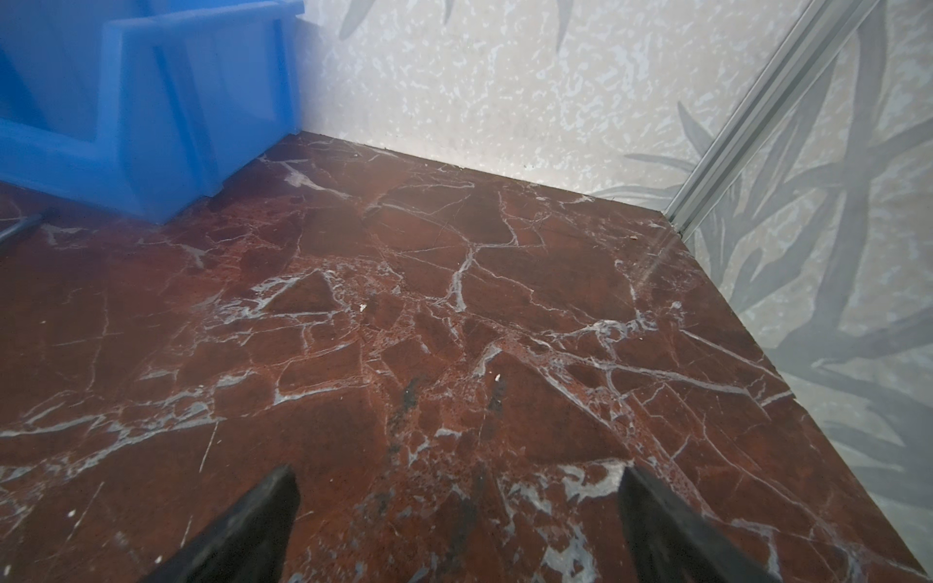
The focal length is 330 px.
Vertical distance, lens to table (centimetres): 17.8
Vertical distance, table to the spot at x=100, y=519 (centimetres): 0.0
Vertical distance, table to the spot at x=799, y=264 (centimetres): 3.9
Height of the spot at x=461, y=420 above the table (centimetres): 0.0
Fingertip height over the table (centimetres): 7.7
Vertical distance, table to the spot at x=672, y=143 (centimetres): 6.7
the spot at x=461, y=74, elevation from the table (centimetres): 8.1
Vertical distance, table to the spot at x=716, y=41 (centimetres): 16.6
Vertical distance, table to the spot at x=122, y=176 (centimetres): 5.2
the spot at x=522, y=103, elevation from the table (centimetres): 6.8
